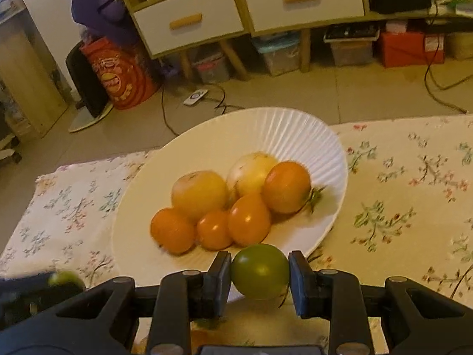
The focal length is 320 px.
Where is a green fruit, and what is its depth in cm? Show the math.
Location: (260, 272)
Edge pixels: (260, 244), (260, 299)
Span in the image = 299 - 244 = 55 px
Actual span ≈ 2.4 cm
Distance = focal length * actual span / span in the image = 320 * 2.4 / 55 = 14.0 cm
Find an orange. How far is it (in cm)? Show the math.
Location: (171, 230)
Edge pixels: (155, 214), (190, 249)
Span in the image = sqrt((190 - 155)^2 + (249 - 214)^2) = 49 px
Actual span ≈ 3.9 cm
Distance = focal length * actual span / span in the image = 320 * 3.9 / 49 = 25.5 cm
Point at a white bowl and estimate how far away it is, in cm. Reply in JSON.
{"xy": [286, 134], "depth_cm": 28.8}
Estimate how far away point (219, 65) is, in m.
1.103
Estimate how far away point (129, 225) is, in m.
0.269
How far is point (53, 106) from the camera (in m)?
1.513
